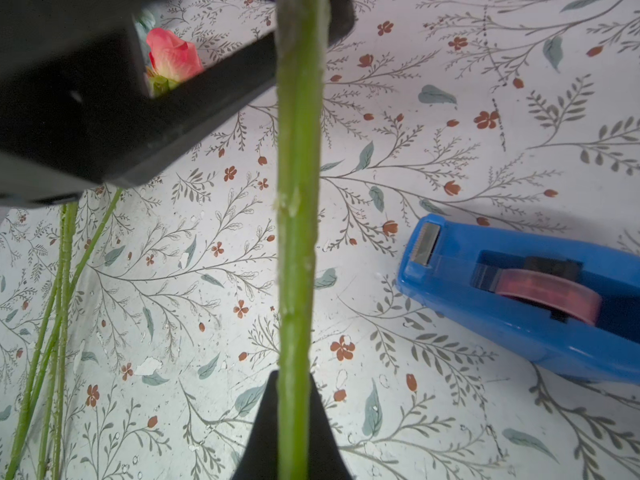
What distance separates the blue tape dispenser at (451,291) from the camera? 16.8 cm.
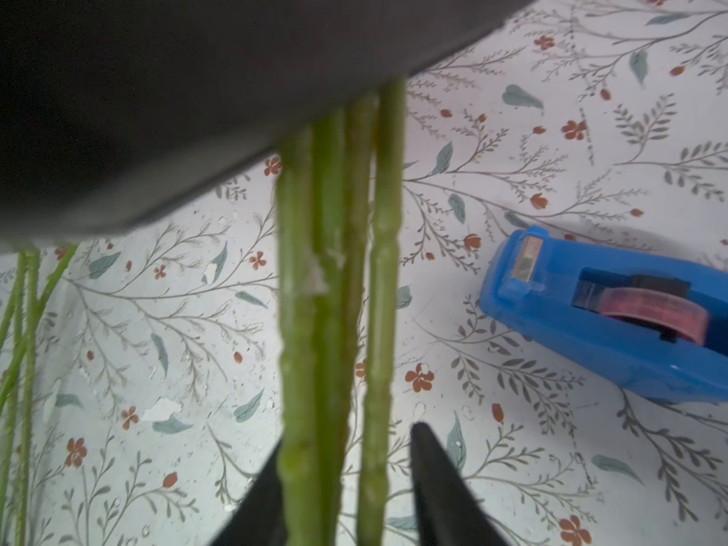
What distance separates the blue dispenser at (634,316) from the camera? 14.3 cm.
